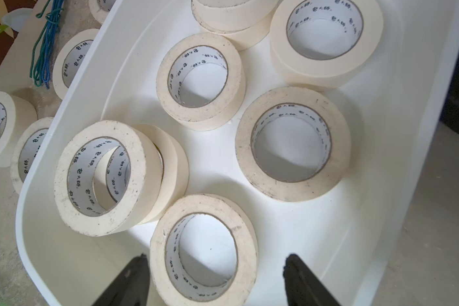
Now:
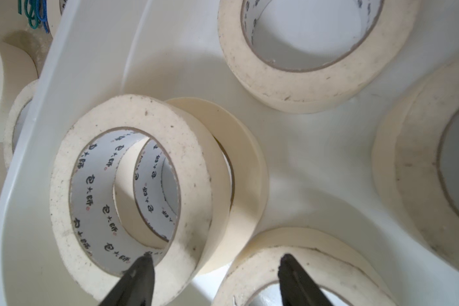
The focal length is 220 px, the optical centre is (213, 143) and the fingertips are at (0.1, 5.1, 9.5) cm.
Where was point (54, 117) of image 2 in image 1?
[62, 134]
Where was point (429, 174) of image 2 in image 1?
[248, 150]
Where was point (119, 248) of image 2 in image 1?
[95, 210]
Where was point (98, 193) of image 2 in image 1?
[83, 180]
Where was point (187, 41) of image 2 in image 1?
[142, 92]
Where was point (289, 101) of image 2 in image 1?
[190, 121]
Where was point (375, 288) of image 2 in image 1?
[229, 208]
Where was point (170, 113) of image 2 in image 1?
[126, 127]
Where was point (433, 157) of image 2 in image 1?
[249, 142]
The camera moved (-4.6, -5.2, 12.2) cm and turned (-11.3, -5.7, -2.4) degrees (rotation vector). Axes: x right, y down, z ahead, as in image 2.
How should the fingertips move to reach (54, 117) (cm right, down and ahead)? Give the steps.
Match in image 1: (62, 134)
Lens distortion: small
With the camera's turn undone = (62, 134) rotated by (11.3, 5.7, 2.4) degrees = (90, 86)
Disparity in x = 90 - 54 = 36 px
Pixels from centre = 90 - 213 = -123 px
Depth = (focal length * move right - pixels from centre * move ahead) / disparity = (220 * (-4.6) - (-123) * 12.2) / 36 = (-1012 - (-1500.6)) / 36 = 488.6 / 36 = 13.6 cm
Right of the camera = (x - centre x) * depth / focal length = (54 - 213) * 13.6 / 220 = -9.8 cm
Down from the camera = (y - centre y) * depth / focal length = (117 - 143) * 13.6 / 220 = -1.6 cm
From the fingertips = (right, down, depth) - fingertips = (-9.8, -1.6, 13.6) - (0.1, 5.1, 9.5) = (-9.9, -6.7, 4.1) cm
Between the fingers? no
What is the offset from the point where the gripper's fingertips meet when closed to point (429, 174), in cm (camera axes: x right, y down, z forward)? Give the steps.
Match in image 1: (248, 150)
Lens distortion: small
With the camera's turn undone = (248, 150) rotated by (11.3, 5.7, 2.4) degrees = (272, 108)
Disparity in x = 272 - 429 = -157 px
Pixels from centre = 272 - 213 = 59 px
Depth = (focal length * move right - pixels from centre * move ahead) / disparity = (220 * (-4.6) - 59 * 12.2) / (-157) = (-1012 - 719.8) / (-157) = -1731.8 / (-157) = 11.0 cm
Right of the camera = (x - centre x) * depth / focal length = (429 - 213) * 11.0 / 220 = 10.8 cm
Down from the camera = (y - centre y) * depth / focal length = (174 - 143) * 11.0 / 220 = 1.6 cm
From the fingertips = (right, down, depth) - fingertips = (10.8, 1.6, 11.0) - (0.1, 5.1, 9.5) = (10.7, -3.5, 1.5) cm
Between the fingers? no
